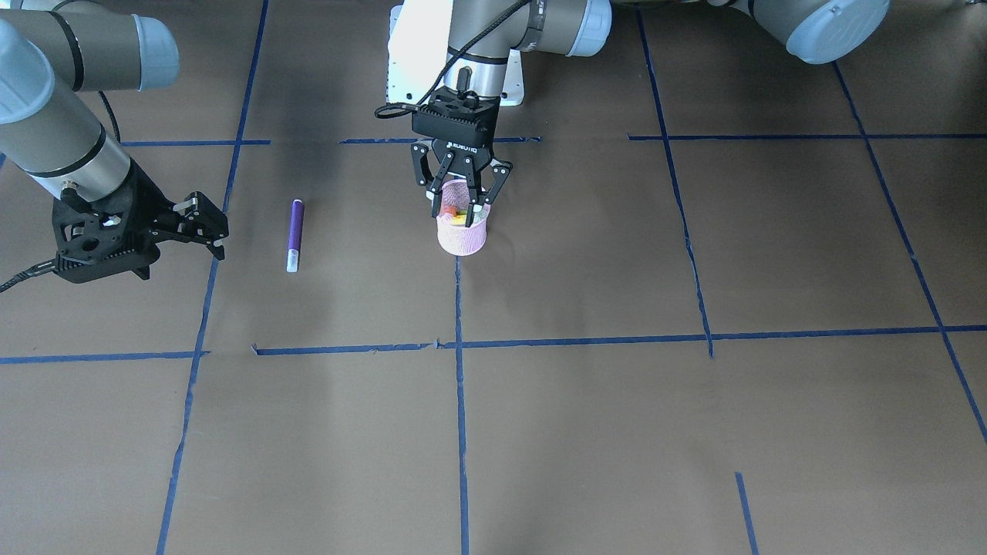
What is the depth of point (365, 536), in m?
0.723
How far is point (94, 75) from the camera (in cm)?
53.4
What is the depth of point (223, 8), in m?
1.110
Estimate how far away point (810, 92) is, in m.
1.085
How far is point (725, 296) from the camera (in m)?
0.890
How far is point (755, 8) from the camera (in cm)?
79.5
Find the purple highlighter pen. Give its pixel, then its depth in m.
(295, 242), 0.882 m
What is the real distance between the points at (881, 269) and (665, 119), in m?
0.464
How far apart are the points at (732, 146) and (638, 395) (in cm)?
53.2
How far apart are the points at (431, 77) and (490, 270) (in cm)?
42.2
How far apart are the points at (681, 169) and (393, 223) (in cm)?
54.1
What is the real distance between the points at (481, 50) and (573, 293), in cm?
41.7
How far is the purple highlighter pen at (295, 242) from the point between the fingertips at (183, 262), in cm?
22.7
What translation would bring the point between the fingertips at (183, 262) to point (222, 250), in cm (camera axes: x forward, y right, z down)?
-0.8, 5.2, -1.5
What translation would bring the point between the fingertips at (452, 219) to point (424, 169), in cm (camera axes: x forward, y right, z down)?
-3.7, -3.5, -6.4
